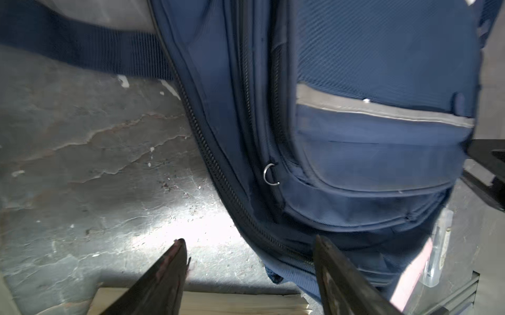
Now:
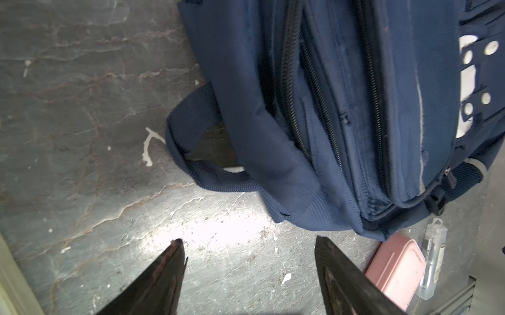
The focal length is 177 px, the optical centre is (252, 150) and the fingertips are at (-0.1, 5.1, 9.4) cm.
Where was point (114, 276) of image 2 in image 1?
[79, 214]
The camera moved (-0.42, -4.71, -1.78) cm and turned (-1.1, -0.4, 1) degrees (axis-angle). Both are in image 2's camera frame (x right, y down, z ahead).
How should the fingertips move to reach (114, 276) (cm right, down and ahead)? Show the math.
Match in image 1: (79, 214)
Lens distortion: small
Without the rotation = (79, 214) rotated by (1.1, 0.4, -1) degrees = (84, 213)
Disparity in y = 213 - 276 = -63 px
Pixels from centre = 213 - 150 = 63 px
Depth = (focal length * move down - pixels from centre * move ahead) / disparity = (177 * (-4.71) - 63 * (-1.78)) / (-63) = (-833.67 - (-112.14)) / (-63) = -721.53 / (-63) = 11.5 cm
Right of the camera ~ -9.0 cm
Down from the camera ~ 7.7 cm
From the fingertips = (right, down, depth) - fingertips = (-9.0, 7.7, 11.5) - (-0.1, 5.1, 9.4) = (-8.9, 2.6, 2.1) cm
Between the fingers? no
